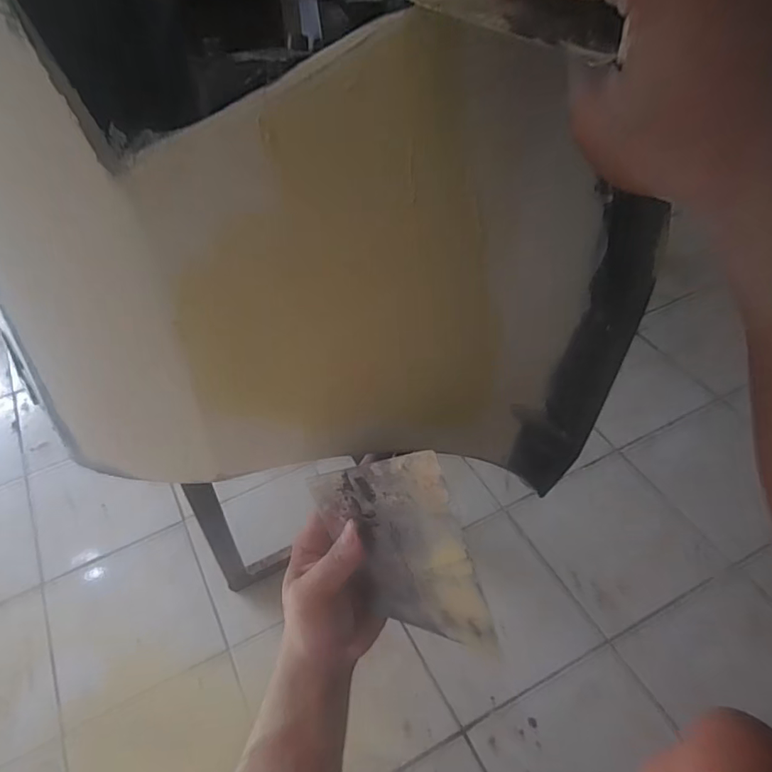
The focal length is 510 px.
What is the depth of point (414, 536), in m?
0.31
